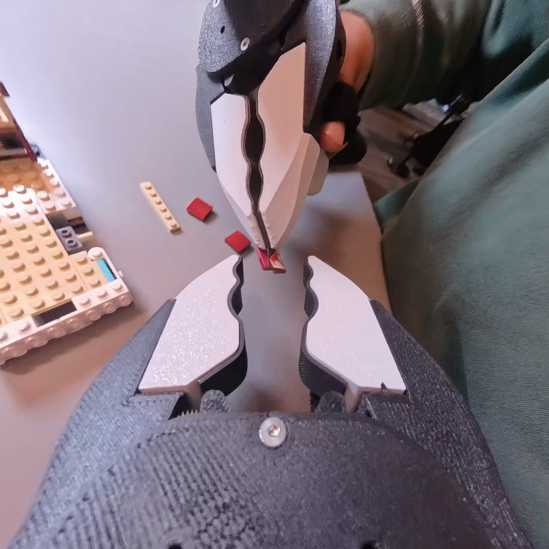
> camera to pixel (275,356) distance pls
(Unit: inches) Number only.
6.6
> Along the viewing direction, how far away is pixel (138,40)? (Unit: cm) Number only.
27.6
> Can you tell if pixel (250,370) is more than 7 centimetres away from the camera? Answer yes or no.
Yes
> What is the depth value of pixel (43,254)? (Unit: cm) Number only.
12.5
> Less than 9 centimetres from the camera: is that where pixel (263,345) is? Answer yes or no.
No
